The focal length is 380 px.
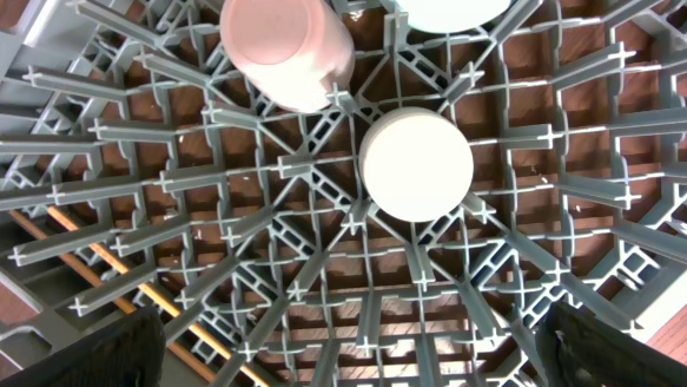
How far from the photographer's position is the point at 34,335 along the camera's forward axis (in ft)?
0.902

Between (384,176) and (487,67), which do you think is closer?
(384,176)

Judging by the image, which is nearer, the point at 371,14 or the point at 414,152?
the point at 414,152

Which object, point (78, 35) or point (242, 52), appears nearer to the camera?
point (242, 52)

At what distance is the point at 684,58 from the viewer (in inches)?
9.69

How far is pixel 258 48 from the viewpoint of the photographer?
19.8cm

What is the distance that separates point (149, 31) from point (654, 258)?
16.47 inches

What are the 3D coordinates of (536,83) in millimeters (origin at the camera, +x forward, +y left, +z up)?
(273, -139, 79)

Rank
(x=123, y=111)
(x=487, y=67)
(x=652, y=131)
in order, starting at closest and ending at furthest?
(x=652, y=131) → (x=487, y=67) → (x=123, y=111)

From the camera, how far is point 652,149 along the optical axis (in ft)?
0.921

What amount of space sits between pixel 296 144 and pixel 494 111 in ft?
0.510

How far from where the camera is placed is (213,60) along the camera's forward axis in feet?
0.987

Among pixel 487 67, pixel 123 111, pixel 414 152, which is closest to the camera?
pixel 414 152

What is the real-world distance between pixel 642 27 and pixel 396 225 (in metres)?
0.225

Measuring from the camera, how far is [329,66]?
22.2 cm

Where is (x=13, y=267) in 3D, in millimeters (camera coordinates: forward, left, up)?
(305, 265, -59)

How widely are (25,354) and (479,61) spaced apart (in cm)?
37.9

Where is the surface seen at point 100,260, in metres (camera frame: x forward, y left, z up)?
(0.334, 0.213, -0.059)

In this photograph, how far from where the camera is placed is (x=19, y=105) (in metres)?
0.312

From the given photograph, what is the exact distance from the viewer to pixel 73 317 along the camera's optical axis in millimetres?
302

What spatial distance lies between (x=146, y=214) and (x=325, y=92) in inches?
7.77

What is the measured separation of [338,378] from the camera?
0.327 meters

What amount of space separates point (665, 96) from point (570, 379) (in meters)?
0.278
